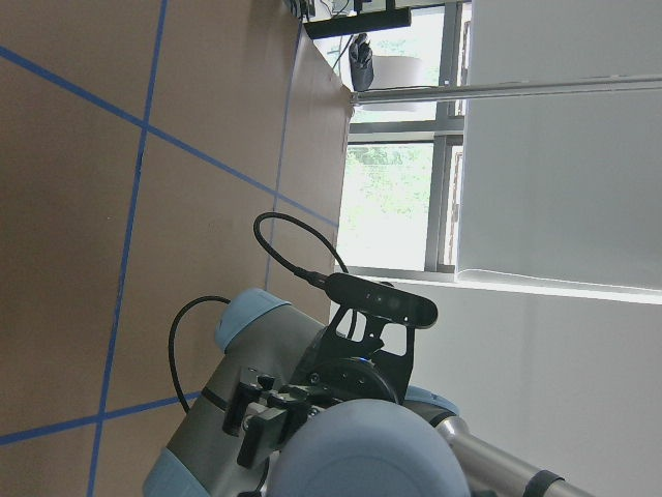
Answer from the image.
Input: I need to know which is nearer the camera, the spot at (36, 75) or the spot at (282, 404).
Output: The spot at (282, 404).
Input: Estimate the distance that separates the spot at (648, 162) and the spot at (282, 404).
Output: About 2245 mm.
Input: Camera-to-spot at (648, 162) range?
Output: About 2003 mm.
